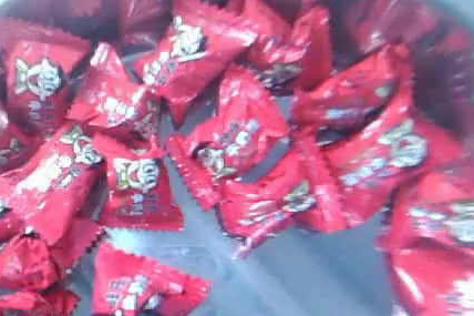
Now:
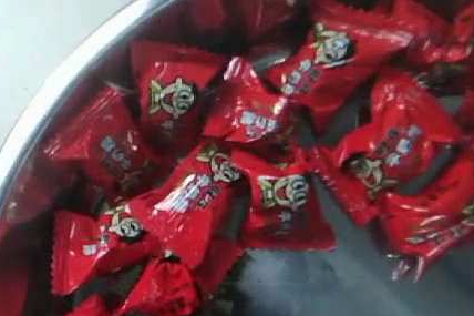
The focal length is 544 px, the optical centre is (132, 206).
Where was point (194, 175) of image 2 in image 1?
[56, 156]
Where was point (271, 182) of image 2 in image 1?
[125, 165]
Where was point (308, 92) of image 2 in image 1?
[165, 83]
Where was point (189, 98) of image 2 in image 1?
[55, 80]
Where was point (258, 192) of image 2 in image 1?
[114, 174]
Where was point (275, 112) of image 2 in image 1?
[133, 100]
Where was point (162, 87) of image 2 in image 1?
[28, 67]
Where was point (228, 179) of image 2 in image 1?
[89, 161]
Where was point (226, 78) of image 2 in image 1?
[92, 63]
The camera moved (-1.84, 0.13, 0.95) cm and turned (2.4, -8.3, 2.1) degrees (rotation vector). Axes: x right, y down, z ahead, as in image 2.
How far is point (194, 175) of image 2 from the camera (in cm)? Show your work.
Match in image 1: (56, 156)
Lens distortion: small
With the camera's turn undone = (56, 156) rotated by (-2.4, 8.3, -2.1) degrees = (134, 181)
Parallax in x = 134 - 194 = -60 px
Pixels from centre = 134 - 132 = 2 px
Depth = (focal length × move right - pixels from centre × move ahead) / parallax = (544 × (-1.84) - 2 × 0.95) / (-60) = (-1000.96 - 1.9) / (-60) = -1002.86 / (-60) = 16.7 cm
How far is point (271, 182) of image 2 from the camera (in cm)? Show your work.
Match in image 1: (125, 165)
Lens distortion: small
With the camera's turn undone = (125, 165) rotated by (-2.4, 8.3, -2.1) degrees = (203, 186)
Parallax in x = 203 - 271 = -68 px
Pixels from centre = 203 - 132 = 71 px
Depth = (focal length × move right - pixels from centre × move ahead) / parallax = (544 × (-1.84) - 71 × 0.95) / (-68) = (-1000.96 - 67.45) / (-68) = -1068.41 / (-68) = 15.7 cm
